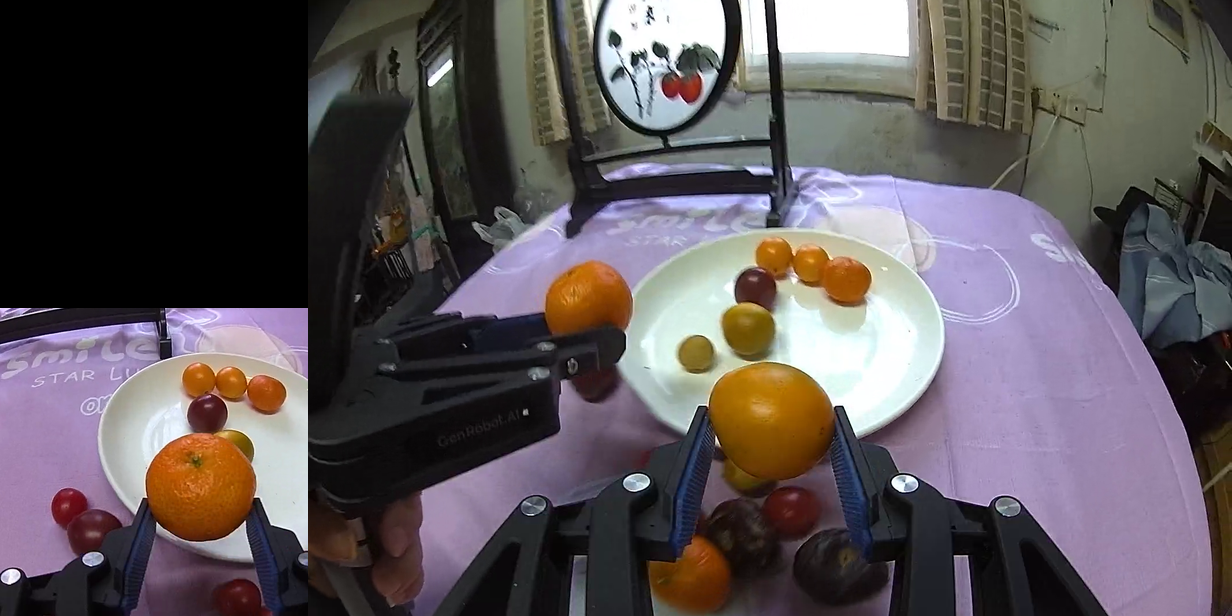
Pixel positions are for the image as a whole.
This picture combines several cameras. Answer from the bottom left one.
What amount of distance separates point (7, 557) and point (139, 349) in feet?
1.05

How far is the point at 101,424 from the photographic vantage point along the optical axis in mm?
245

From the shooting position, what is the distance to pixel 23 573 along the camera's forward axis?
77 mm

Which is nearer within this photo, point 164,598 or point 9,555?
point 164,598

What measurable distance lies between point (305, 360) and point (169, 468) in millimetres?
366

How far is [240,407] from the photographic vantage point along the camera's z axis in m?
0.30

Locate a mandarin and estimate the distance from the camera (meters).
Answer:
[200, 486], 0.100 meters

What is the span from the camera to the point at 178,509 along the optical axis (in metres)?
0.10

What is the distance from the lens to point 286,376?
30.0 cm

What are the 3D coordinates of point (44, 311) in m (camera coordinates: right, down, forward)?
(-0.184, -0.232, 0.377)

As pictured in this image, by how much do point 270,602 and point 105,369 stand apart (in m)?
0.34

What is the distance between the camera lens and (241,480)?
104mm

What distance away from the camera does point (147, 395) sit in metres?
0.29

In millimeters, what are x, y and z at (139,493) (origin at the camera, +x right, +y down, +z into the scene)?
(-12, 24, 221)

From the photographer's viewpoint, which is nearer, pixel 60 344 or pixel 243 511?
pixel 243 511

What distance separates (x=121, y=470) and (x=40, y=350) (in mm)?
292

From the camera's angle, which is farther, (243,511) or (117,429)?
(117,429)

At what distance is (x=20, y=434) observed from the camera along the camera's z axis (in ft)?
0.94
